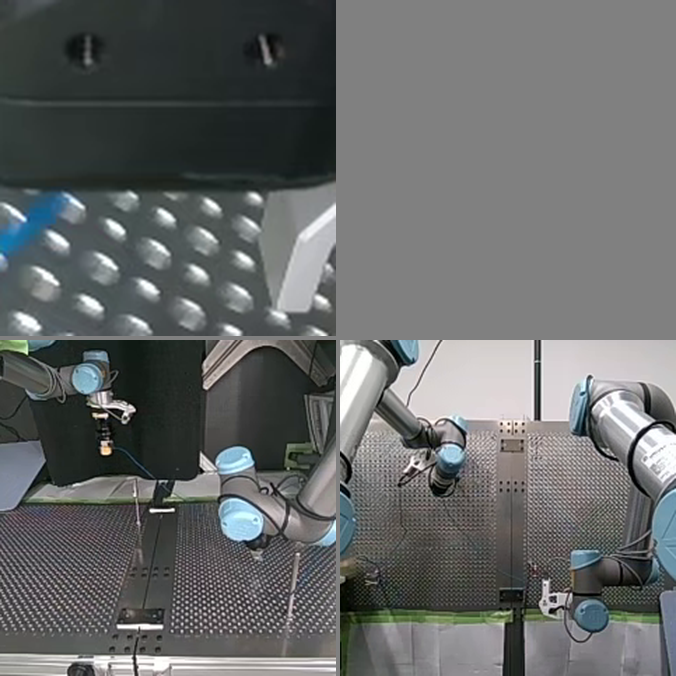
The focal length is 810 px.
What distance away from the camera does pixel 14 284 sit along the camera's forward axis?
0.636ft

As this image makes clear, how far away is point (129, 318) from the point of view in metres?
0.21

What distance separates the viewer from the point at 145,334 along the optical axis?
0.676 feet

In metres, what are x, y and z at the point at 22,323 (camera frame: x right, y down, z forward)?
(-0.034, 0.037, 0.188)

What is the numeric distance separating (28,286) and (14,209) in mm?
23

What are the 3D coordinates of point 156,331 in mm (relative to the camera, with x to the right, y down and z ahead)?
(-3, 42, 208)

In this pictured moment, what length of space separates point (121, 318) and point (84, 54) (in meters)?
0.14

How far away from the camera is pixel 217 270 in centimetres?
23.5

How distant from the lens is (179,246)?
0.763 feet

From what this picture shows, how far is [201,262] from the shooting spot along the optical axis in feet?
0.77

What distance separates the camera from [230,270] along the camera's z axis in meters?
0.24

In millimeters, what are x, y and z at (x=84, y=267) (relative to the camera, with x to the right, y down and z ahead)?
(-22, 26, 208)

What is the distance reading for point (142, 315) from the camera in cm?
20.9

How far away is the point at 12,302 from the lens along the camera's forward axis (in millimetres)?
190
